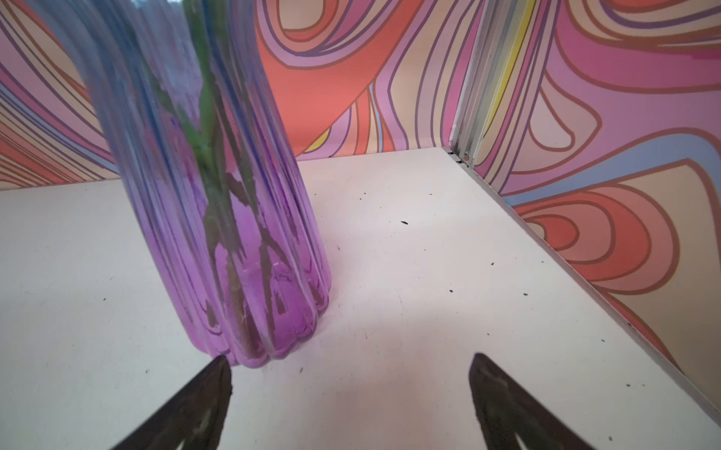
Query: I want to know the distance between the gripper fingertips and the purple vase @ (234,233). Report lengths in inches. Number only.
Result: 2.8
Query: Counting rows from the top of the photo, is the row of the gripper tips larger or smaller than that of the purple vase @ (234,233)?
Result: larger
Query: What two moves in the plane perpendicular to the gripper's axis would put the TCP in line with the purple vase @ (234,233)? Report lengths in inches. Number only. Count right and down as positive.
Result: -1.9, -1.3
